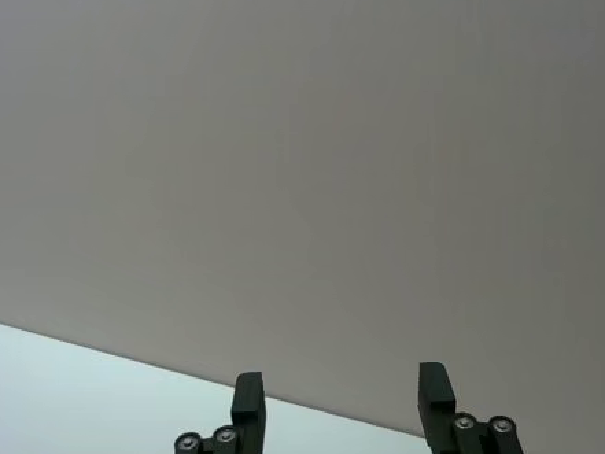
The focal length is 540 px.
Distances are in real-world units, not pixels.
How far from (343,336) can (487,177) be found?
0.180m

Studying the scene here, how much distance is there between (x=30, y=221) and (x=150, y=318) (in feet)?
0.534

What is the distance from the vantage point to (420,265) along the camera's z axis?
0.393 metres

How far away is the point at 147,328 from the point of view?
0.551m

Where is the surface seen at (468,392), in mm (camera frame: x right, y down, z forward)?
(129, 129, 412)

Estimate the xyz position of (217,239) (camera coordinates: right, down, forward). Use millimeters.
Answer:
(-73, 11, 472)

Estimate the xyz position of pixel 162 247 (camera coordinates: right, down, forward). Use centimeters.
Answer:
(-12.8, 1.9, 50.3)

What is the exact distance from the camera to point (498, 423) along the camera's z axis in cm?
14.3

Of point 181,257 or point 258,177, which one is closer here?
point 258,177

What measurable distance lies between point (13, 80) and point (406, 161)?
0.374 meters

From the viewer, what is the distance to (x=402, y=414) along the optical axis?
44.7cm

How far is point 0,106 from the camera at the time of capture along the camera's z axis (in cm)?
52.5

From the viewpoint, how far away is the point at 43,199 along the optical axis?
548 millimetres

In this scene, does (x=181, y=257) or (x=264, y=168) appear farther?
(x=181, y=257)

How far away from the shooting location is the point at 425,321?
407mm

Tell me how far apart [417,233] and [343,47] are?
0.140 m

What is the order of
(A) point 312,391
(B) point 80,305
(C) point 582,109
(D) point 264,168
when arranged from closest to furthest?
(C) point 582,109 → (D) point 264,168 → (A) point 312,391 → (B) point 80,305

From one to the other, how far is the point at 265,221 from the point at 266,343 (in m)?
0.118

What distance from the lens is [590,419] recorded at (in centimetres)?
37.4

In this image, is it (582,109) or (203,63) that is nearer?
(582,109)

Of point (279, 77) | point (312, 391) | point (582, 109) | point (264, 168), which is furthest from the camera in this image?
point (312, 391)

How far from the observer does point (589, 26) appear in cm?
29.6

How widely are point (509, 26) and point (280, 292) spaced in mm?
269
